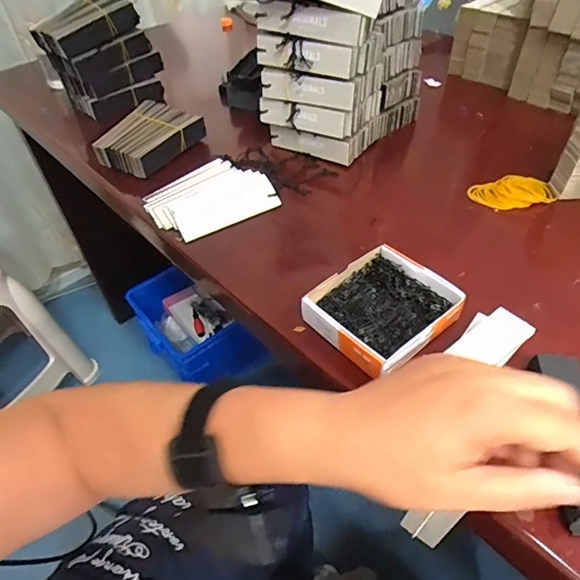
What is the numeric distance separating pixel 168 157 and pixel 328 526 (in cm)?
76.5

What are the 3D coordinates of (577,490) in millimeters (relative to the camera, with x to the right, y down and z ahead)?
(132, 92, 207)

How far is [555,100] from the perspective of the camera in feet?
2.24

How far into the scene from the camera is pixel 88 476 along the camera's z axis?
0.26 m

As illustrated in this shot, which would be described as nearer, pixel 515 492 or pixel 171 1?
pixel 515 492

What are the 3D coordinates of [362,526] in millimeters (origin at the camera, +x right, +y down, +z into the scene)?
(148, 487, 922)

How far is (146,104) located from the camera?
0.66 metres

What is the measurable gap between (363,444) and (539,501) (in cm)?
8.4

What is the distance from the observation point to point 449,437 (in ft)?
0.65

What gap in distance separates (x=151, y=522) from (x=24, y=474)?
0.28 m

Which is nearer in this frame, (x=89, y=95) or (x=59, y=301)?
(x=89, y=95)

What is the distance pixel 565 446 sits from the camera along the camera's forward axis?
19.7 cm

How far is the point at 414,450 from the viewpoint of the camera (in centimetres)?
20.2

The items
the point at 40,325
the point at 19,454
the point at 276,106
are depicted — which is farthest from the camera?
the point at 40,325

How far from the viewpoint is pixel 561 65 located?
65.2cm

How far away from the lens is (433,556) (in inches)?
35.71

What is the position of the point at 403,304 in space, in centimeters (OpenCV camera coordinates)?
(10.3, 1.3, 40.8)

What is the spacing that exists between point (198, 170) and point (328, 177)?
172 mm

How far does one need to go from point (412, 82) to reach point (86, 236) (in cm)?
93.8

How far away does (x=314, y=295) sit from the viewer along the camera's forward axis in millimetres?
411

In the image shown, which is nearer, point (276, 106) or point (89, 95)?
point (276, 106)

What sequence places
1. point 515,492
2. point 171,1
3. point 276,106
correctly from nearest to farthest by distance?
1. point 515,492
2. point 276,106
3. point 171,1

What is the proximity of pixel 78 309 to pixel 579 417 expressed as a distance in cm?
151.7
